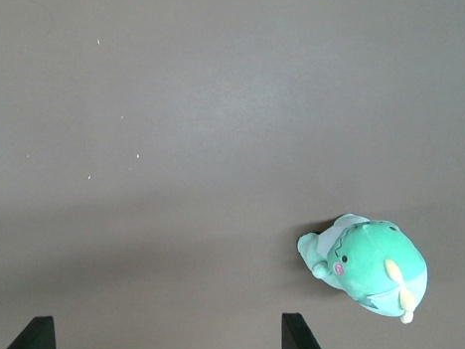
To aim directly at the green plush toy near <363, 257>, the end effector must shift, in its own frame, down.
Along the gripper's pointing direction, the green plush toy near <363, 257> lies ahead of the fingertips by 259 mm.
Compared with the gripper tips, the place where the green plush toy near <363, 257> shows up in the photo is higher.
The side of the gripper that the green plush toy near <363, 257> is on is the right.
